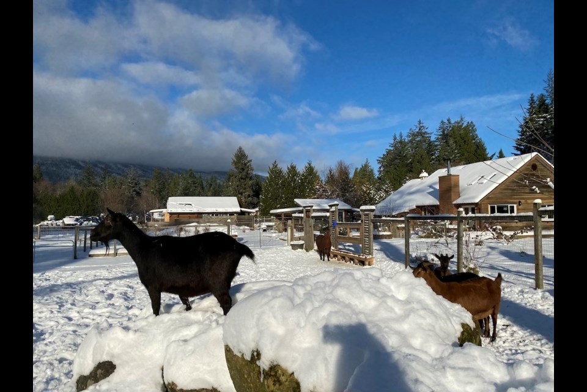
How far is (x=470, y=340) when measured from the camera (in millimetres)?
3754

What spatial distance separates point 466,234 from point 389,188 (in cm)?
4323

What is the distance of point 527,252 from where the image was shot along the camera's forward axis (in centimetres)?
1465

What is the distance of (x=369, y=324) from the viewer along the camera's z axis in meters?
3.24

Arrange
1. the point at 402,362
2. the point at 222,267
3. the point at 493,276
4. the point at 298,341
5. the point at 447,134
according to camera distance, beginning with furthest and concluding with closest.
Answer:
1. the point at 447,134
2. the point at 493,276
3. the point at 222,267
4. the point at 298,341
5. the point at 402,362

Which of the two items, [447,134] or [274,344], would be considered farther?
[447,134]

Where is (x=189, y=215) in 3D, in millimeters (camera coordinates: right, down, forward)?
(-16049, 3059, 56188)

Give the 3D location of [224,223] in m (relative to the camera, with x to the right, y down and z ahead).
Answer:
(-6.97, 2.76, 36.97)

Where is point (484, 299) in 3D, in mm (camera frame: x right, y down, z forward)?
(2855, 1548, 5453)

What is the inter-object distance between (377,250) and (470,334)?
45.8 feet

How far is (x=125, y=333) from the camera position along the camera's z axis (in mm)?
4645

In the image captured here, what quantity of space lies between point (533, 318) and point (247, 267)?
31.0ft

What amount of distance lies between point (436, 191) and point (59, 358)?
3459 cm

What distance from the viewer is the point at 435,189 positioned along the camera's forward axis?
35.8m

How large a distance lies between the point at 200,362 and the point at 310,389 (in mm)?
1641

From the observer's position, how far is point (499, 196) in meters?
29.4

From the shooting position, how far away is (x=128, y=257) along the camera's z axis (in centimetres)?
1730

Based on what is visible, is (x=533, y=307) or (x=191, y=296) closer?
(x=191, y=296)

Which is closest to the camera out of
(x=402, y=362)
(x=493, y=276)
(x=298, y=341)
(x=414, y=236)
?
(x=402, y=362)

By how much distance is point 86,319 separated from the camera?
723 cm

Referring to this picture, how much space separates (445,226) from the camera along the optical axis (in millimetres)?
16047

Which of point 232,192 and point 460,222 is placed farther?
point 232,192

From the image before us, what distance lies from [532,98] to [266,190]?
127 ft
